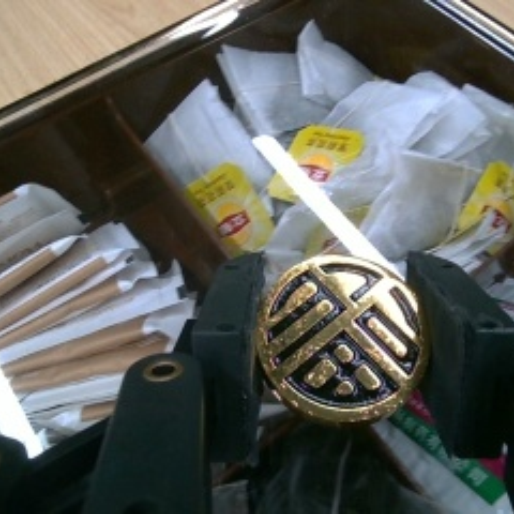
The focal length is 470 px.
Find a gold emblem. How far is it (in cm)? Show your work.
Position in the image: (337, 333)
Opposite edges: (330, 255), (351, 423)
Size in the image = √((351 − 330)² + (423 − 255)²) = 169 px
Real size ≈ 2.9 cm
Distance from the camera = focal length × real size ÷ size in the image = 470 × 2.9 ÷ 169 = 8.1 cm
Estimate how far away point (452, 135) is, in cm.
16.3
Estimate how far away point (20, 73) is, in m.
0.249
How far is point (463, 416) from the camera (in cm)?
7.1
